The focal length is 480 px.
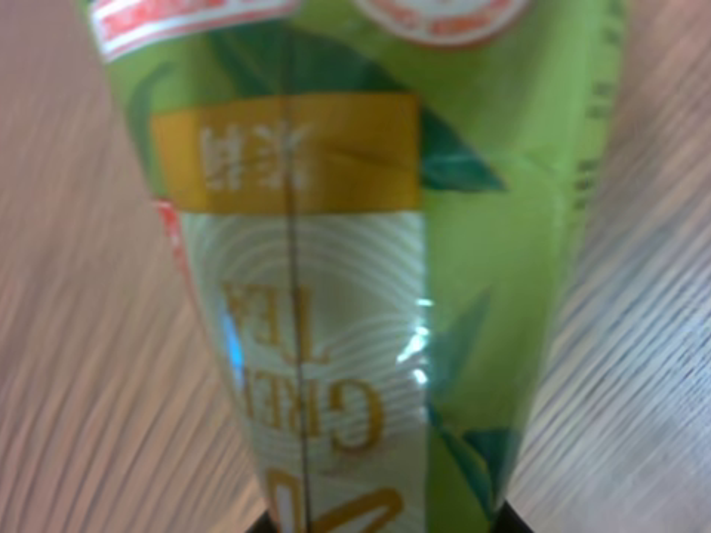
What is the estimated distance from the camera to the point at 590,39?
14.2cm

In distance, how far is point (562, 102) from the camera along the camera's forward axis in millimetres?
149

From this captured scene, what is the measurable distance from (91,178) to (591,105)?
0.582ft

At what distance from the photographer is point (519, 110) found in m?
0.152

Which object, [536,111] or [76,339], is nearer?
[536,111]

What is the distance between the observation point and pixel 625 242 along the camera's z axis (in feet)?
0.514

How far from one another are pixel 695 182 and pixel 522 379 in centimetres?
8.9

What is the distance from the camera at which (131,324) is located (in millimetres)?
198

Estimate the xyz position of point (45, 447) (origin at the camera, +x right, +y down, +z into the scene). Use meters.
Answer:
(-0.137, 0.081, 0.223)

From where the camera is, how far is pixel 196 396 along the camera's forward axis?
202 millimetres

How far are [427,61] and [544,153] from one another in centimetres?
4.8

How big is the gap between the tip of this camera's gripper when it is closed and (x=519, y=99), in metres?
0.114

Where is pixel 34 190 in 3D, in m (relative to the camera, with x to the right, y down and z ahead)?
(-0.120, -0.029, 0.189)

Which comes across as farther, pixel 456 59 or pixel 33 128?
pixel 33 128

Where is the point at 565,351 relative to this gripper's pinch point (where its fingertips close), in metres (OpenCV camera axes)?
(0.070, -0.003, 0.076)

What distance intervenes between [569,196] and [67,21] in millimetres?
180

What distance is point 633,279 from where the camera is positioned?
6.27 inches

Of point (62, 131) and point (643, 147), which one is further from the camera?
point (62, 131)

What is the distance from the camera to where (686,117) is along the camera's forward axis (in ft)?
0.469

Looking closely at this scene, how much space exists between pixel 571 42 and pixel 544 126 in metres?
0.026

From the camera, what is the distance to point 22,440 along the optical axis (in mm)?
224

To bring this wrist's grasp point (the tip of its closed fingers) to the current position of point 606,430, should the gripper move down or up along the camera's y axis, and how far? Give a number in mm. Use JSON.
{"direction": "down", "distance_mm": 28}

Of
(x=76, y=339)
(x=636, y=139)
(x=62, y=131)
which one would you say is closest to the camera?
(x=636, y=139)

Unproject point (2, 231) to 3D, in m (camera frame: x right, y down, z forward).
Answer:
(-0.137, -0.014, 0.196)

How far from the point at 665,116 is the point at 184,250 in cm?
17.1

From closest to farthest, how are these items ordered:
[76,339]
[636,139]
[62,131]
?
[636,139] → [62,131] → [76,339]

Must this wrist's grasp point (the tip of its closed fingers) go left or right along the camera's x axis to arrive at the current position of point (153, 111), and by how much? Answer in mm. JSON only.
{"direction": "left", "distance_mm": 76}
